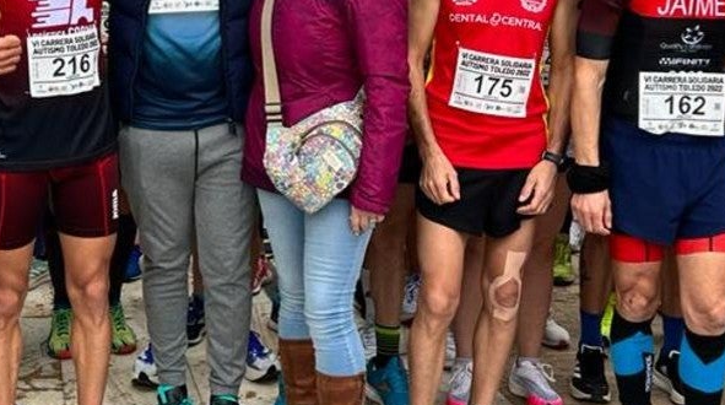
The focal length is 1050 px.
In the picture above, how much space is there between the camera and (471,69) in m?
3.51

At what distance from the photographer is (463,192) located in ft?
11.7

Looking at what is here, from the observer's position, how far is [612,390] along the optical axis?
181 inches

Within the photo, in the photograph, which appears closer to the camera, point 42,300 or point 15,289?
point 15,289

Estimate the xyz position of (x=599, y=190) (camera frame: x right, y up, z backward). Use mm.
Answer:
(760, 42, -3580)

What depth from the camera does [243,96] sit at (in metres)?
3.39

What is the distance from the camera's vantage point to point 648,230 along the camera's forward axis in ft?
11.7

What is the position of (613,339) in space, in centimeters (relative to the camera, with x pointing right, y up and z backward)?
(84, -46, -377)

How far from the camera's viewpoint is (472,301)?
4136 mm

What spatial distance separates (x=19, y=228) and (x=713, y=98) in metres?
2.25

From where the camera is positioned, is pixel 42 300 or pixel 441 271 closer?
pixel 441 271

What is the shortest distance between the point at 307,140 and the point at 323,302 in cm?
53

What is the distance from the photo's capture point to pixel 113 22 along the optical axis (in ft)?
10.9

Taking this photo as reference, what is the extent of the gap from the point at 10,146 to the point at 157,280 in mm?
696

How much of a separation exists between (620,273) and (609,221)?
190 mm

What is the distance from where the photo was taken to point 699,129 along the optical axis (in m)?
3.51

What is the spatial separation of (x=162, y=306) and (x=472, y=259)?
48.4 inches

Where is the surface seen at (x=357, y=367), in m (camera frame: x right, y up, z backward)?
(-0.02, -0.53, -3.42)

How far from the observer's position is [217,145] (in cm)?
339

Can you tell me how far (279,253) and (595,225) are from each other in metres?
1.04

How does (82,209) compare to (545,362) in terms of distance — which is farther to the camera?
(545,362)
